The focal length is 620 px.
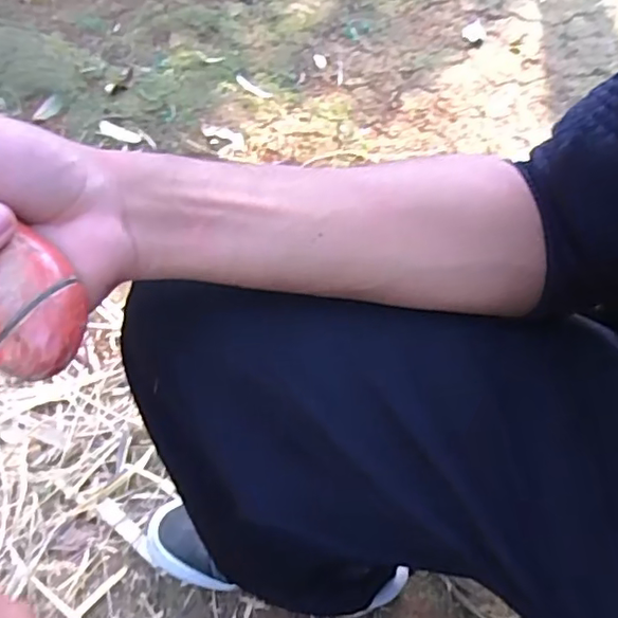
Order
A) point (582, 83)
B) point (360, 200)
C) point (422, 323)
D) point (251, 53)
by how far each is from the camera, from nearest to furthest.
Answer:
point (360, 200)
point (422, 323)
point (251, 53)
point (582, 83)

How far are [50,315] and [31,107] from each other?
1.02 meters

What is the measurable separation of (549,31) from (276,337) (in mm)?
1585

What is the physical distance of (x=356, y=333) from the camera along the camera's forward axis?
32.7 cm

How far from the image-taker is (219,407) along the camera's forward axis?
0.32m

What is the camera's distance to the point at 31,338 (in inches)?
8.25

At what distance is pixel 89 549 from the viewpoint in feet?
2.09

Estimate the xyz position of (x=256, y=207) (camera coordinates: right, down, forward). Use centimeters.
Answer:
(-2.4, -4.5, 27.8)

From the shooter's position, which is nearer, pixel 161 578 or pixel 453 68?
pixel 161 578

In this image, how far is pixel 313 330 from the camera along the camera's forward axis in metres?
0.32

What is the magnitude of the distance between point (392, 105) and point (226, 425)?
43.13 inches

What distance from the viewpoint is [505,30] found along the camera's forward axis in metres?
1.58

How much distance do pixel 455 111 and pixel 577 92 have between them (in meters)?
0.31

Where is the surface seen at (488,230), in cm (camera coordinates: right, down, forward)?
(8.9, -3.9, 32.5)

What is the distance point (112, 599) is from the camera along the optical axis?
2.051 ft

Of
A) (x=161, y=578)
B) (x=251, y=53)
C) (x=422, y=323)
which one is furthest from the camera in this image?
(x=251, y=53)

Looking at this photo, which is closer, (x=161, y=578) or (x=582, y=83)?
(x=161, y=578)

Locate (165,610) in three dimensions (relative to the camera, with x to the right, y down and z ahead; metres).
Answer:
(-0.151, 0.317, 0.629)

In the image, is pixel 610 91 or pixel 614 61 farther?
pixel 614 61

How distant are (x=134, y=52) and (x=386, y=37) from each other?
575 mm

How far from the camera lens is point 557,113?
1.38 m

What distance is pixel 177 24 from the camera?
54.00 inches

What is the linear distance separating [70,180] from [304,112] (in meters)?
1.05
